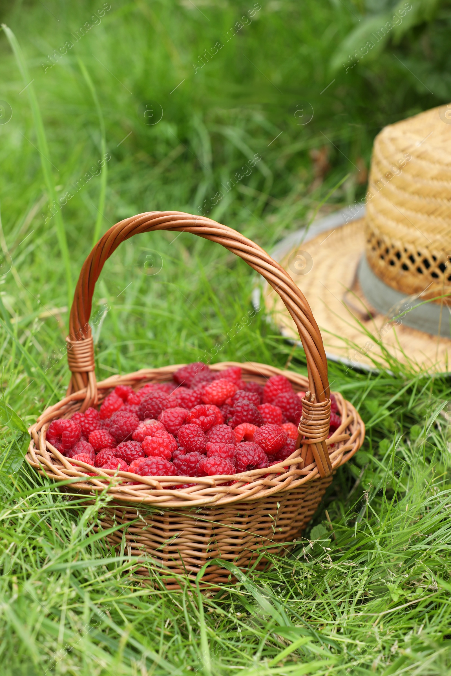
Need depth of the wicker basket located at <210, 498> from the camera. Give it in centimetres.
Its depth is about 48.2 centimetres.
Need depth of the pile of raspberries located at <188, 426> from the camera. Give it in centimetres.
Its depth is about 53.8 centimetres.
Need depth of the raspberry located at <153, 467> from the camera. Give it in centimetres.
Its depth is about 51.1 centimetres.
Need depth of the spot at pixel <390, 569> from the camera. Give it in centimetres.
Its depth is about 52.1 centimetres.
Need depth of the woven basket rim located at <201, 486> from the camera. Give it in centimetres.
Its depth is about 49.1 centimetres.
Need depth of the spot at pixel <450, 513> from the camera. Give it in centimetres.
Its depth is about 52.9 centimetres.
